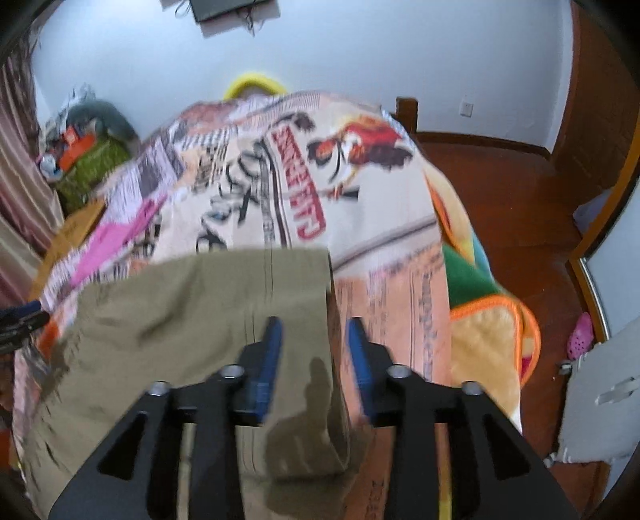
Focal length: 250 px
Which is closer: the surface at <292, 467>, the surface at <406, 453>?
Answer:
The surface at <406, 453>
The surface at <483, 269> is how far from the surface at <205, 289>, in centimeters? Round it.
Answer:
Approx. 29 centimeters
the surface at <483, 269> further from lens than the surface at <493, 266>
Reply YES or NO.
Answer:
NO
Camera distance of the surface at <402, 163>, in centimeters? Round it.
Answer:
Approx. 27 centimeters
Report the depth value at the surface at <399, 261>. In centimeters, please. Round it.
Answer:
Approx. 23 centimeters
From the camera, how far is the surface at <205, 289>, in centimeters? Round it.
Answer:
Approx. 24 centimeters
